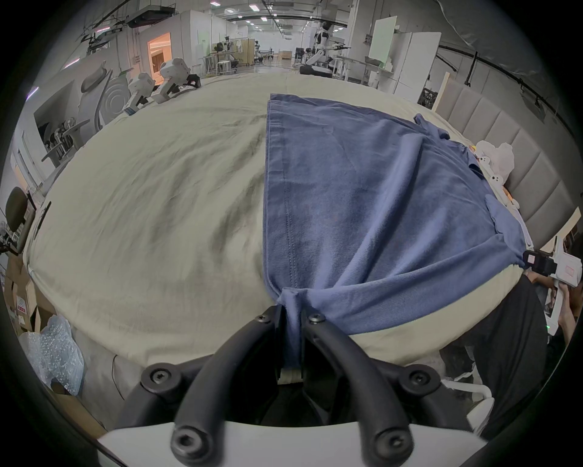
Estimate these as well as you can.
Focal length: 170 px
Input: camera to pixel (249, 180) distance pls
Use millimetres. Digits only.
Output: 192
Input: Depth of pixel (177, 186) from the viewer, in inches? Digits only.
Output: 6.6
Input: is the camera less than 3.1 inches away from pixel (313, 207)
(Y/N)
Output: N
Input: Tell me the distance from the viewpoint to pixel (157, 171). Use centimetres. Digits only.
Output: 18.1
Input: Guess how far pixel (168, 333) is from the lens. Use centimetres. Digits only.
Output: 9.9
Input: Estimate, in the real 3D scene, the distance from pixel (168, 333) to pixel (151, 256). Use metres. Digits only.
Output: 0.072
